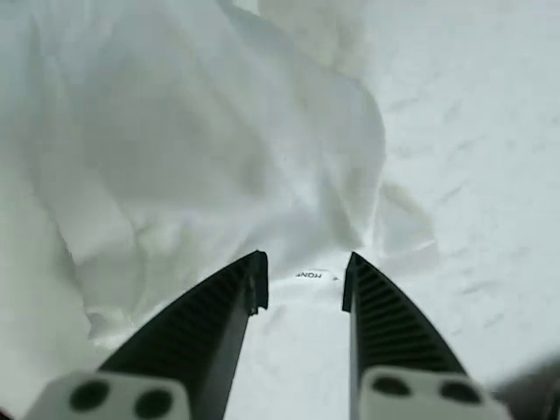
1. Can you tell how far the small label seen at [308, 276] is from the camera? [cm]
21.1 cm, roughly.
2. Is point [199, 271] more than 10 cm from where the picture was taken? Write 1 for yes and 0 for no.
1
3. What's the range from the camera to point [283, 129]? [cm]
The depth is 18.3 cm.
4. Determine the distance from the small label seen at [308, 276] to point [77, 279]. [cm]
Around 12.2 cm, point to point.
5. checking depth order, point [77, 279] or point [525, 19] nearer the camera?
Point [525, 19] is closer.
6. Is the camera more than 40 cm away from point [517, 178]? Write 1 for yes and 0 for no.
0
